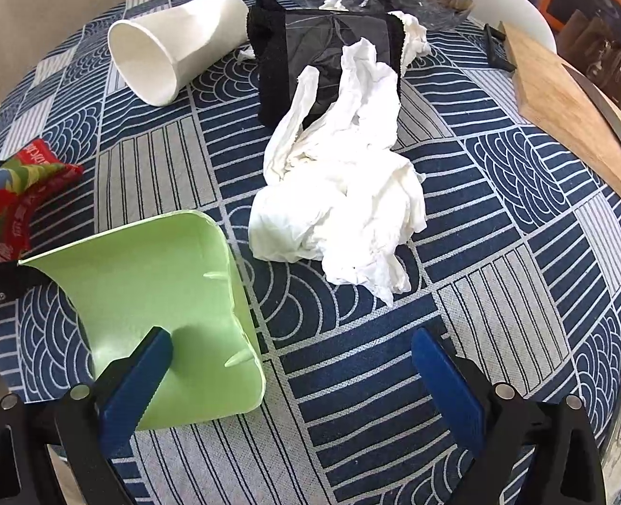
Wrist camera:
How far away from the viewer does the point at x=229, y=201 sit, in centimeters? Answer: 13.7cm
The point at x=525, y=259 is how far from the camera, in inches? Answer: 5.1in
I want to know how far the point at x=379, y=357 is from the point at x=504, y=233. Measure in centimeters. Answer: 9.8cm
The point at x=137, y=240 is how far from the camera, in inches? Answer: 3.7in
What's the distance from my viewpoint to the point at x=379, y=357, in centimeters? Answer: 11.2cm
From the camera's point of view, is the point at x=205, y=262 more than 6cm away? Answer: yes
